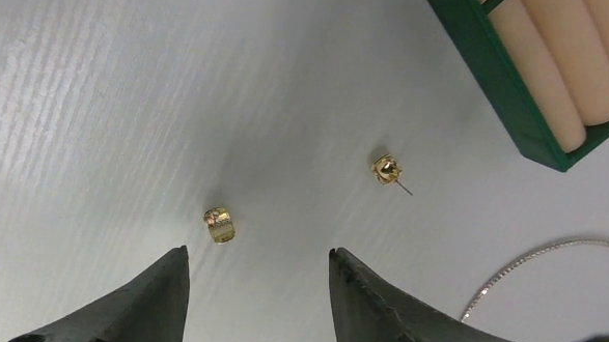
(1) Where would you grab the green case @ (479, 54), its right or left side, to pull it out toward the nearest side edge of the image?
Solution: right
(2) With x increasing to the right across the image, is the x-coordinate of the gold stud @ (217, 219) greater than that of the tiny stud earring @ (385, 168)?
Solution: no
